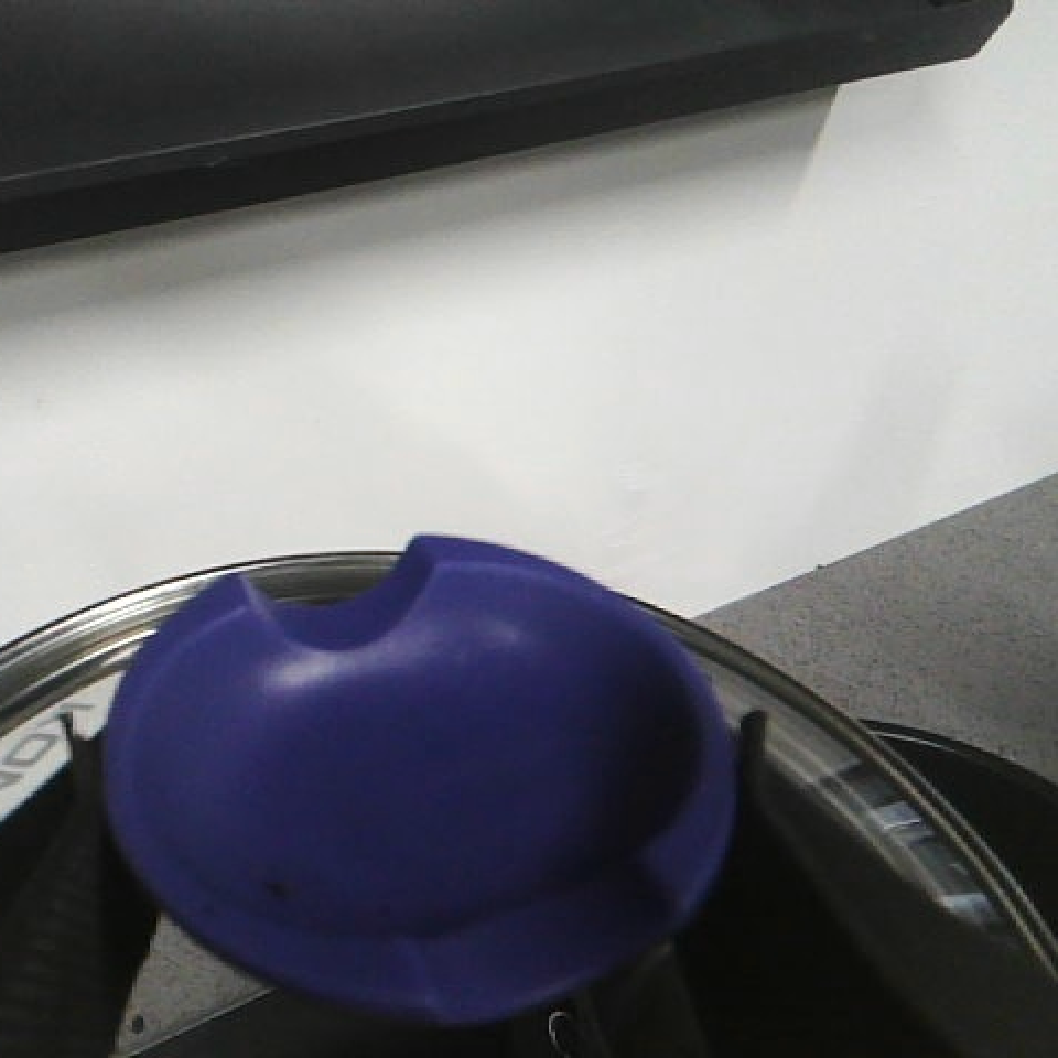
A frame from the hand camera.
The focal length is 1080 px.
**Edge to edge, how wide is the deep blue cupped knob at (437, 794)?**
5.4 cm.

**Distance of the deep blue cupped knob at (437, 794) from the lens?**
10.2 cm.

